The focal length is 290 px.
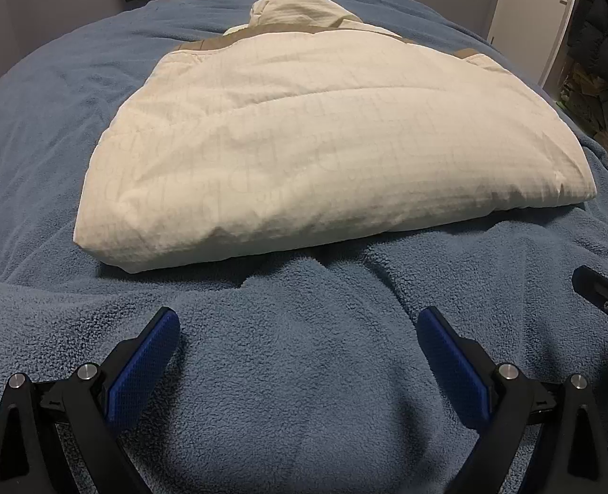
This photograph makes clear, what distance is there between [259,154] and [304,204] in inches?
1.78

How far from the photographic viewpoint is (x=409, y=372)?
6.17 inches

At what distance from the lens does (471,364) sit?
7.5 centimetres

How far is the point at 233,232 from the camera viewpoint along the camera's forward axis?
6.85 inches

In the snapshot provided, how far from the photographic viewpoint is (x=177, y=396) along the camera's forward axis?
13.2 cm

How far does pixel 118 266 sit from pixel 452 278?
0.780 ft

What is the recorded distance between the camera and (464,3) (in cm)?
145.0

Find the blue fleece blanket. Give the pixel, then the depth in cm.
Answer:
(290, 393), 14.3 cm

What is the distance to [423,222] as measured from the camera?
7.63 inches

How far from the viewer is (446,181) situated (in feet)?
0.59

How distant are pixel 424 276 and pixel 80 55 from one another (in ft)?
2.86

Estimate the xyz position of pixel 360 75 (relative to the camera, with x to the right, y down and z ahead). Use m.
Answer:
(0.050, -0.150, 0.221)

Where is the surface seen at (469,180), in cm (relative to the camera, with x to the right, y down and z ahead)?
(11.9, -4.6, 18.2)

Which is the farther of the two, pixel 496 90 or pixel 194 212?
pixel 496 90

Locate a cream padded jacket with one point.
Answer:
(327, 137)

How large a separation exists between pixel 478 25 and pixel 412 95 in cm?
269.3

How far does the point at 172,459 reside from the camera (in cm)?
11.3

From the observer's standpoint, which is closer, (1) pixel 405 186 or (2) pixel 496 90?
(1) pixel 405 186

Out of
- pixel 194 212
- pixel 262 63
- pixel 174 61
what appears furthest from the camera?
pixel 174 61
